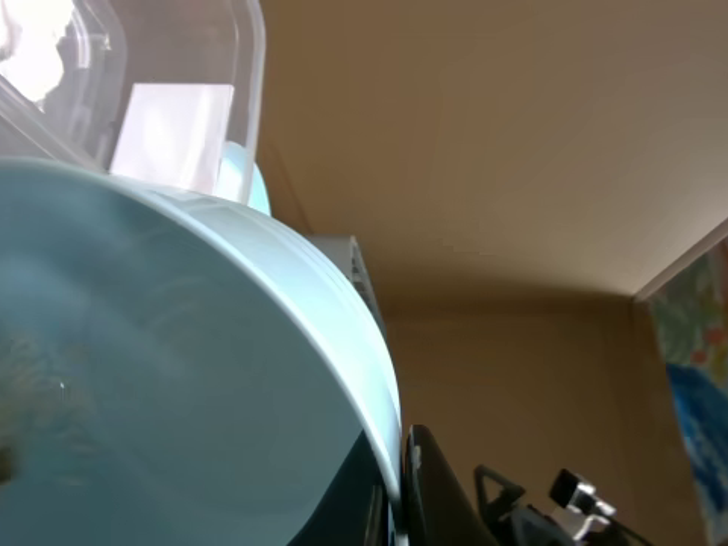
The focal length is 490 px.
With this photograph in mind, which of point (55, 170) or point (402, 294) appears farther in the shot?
point (402, 294)

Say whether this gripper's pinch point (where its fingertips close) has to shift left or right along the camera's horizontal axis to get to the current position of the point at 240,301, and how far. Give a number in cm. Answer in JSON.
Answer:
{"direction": "left", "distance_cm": 3.6}

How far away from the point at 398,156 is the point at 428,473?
65.3 cm

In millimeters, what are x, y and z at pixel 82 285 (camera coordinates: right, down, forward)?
(-70, 3, 127)

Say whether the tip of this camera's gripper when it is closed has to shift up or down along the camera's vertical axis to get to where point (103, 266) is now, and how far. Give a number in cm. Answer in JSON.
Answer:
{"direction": "up", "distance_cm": 3.6}

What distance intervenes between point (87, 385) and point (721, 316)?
358.1 cm

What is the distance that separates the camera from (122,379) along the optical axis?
0.459 feet

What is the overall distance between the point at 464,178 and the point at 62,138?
0.56 m

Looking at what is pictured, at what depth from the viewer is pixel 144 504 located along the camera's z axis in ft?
0.46

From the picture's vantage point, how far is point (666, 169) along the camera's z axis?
2.288 feet

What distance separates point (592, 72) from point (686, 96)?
0.13m

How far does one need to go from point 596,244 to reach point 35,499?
38.07 inches

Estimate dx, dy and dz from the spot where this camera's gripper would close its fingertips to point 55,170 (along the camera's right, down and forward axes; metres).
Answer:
(-0.070, -0.055, 0.011)

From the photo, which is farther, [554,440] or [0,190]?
[554,440]

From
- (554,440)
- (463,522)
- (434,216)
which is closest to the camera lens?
(463,522)

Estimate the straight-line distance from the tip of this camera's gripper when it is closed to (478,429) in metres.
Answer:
1.16

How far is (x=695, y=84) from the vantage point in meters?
0.55

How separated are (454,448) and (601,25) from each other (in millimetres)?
948

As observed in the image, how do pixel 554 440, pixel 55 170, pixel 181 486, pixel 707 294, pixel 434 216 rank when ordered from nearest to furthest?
pixel 55 170 < pixel 181 486 < pixel 434 216 < pixel 554 440 < pixel 707 294

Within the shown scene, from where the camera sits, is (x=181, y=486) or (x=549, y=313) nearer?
(x=181, y=486)

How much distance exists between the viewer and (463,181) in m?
0.74

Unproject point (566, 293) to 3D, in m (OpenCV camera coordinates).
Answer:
(0.484, 0.049, 1.143)

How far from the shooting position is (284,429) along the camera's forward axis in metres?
0.14

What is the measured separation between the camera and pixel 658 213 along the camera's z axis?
0.81 meters

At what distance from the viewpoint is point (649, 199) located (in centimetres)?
77.6

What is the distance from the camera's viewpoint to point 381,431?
0.08 m

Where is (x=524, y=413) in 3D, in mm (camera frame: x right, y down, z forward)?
(388, 340, 1166)
